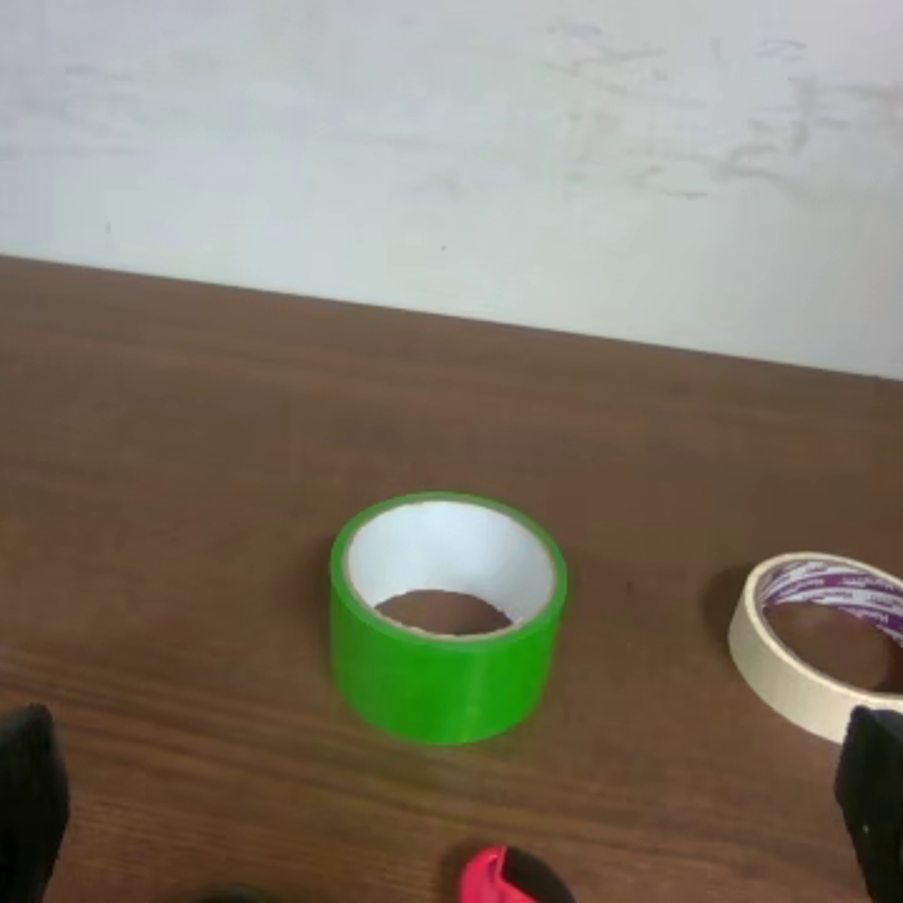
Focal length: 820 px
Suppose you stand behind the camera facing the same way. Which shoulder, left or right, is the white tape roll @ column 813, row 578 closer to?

Right.

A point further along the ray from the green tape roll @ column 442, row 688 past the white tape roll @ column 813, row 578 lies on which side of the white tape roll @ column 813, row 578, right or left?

Right.

